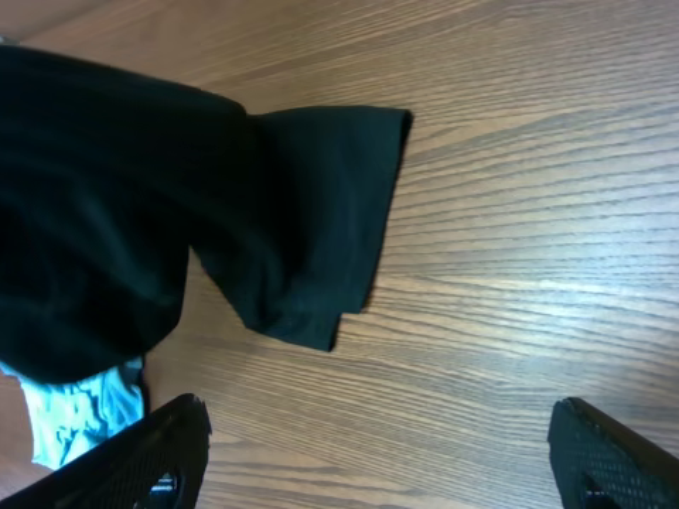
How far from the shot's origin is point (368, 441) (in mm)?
375

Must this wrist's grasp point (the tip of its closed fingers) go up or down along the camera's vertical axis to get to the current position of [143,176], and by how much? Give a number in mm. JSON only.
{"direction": "up", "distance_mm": 85}

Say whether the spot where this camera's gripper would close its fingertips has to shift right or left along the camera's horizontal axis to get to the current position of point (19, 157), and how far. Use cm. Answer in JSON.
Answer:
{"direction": "left", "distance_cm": 18.7}

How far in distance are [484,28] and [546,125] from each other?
0.098m

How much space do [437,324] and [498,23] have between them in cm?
24.0

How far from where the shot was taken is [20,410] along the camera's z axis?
2.291ft

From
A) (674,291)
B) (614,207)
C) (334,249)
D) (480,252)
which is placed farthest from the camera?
(334,249)

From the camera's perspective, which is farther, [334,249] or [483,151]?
[334,249]

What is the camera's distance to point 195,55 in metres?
0.554

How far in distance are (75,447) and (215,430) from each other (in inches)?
9.37

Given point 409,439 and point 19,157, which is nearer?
point 19,157

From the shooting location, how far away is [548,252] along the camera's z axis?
1.016 feet

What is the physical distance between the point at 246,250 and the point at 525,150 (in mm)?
239

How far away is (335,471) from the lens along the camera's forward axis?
38.9 centimetres

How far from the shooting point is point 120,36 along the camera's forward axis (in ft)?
2.142

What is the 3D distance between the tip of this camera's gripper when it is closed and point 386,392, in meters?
0.287

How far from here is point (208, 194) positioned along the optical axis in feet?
1.131

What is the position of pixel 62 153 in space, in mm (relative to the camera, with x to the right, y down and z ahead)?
(-161, -59, 281)

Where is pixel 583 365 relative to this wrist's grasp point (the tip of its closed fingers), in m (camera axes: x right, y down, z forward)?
(0.154, 0.039, 0.196)

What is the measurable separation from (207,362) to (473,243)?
305 mm

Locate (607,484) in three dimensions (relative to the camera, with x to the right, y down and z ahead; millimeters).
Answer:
(43, 37, 69)

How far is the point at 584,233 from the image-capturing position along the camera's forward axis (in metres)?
0.297

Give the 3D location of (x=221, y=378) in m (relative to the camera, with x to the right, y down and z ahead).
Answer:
(-0.118, 0.125, 0.476)

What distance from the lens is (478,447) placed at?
0.324 m

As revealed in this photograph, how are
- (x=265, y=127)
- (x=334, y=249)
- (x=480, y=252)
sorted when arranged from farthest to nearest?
(x=265, y=127)
(x=334, y=249)
(x=480, y=252)

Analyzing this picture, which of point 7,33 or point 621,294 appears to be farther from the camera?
point 7,33

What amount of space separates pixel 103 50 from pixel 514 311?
2.184ft
